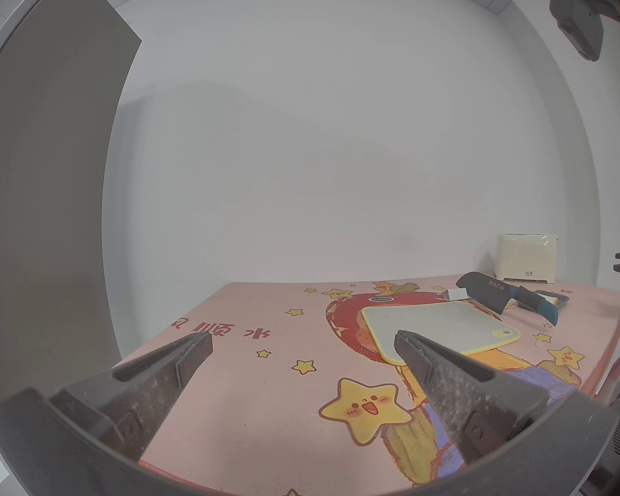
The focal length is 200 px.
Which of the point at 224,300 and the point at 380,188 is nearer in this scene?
the point at 224,300

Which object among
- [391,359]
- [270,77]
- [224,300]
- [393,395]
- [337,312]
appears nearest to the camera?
[393,395]

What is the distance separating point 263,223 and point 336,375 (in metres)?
0.504

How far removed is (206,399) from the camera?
0.159m

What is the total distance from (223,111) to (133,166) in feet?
1.402

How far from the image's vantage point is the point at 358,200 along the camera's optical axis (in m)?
0.640

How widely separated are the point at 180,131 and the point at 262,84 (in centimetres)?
35.3

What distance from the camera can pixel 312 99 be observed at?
59.8cm

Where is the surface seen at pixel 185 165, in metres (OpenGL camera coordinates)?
(-0.439, 0.290, -0.589)

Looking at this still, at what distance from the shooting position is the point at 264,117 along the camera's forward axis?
59.5 centimetres

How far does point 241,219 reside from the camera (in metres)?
0.619

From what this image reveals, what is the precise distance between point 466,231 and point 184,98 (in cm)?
123.4

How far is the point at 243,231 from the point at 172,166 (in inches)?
14.47

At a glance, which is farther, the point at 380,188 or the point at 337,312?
the point at 380,188

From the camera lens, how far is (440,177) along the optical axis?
2.149 feet

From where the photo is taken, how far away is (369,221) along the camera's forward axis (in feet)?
2.122

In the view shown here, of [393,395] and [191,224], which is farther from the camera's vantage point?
[191,224]

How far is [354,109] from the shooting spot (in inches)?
24.06

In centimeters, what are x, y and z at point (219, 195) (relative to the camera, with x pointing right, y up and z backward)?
(-30.0, 17.3, -60.8)

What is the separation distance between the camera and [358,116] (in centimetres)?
61.5

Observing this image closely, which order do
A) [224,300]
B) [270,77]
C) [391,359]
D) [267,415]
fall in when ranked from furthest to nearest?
[270,77], [224,300], [391,359], [267,415]

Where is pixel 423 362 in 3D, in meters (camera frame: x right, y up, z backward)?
(0.050, -0.050, -0.074)

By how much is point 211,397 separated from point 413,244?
702 millimetres
